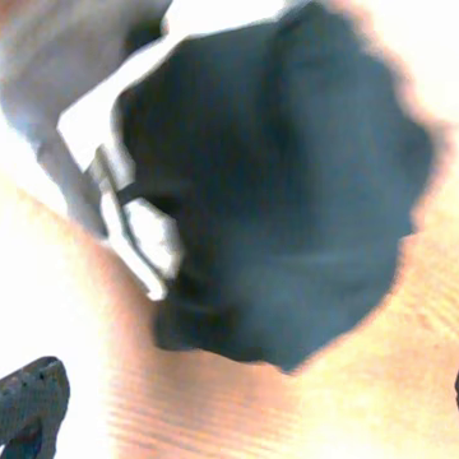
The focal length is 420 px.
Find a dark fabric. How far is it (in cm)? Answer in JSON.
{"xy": [279, 148], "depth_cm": 18.5}
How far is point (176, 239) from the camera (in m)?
0.214
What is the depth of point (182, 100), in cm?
19.0
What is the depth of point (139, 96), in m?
0.200
